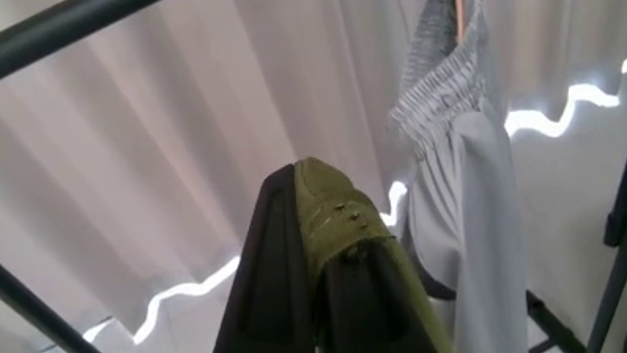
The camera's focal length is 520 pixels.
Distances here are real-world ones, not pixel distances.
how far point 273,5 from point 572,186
Straight line: 3.2 feet.
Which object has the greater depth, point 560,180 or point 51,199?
Point 560,180, by depth.
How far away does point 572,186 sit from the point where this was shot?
It's 4.9 feet away.
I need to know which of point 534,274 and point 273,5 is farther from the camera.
Point 534,274 is more distant.
